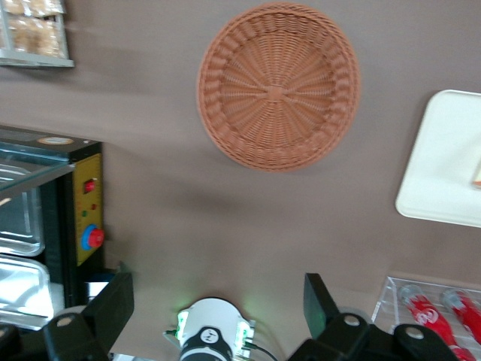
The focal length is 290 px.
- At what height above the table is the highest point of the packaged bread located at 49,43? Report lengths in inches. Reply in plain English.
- Its top is 2.0 inches up.
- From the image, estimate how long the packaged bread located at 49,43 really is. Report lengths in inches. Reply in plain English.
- It's 2.4 inches long.
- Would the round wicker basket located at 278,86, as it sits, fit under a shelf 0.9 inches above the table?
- no
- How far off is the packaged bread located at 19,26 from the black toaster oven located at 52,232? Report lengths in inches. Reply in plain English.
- It's about 15.3 inches.
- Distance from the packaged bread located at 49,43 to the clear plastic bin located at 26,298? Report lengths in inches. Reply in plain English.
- approx 21.8 inches
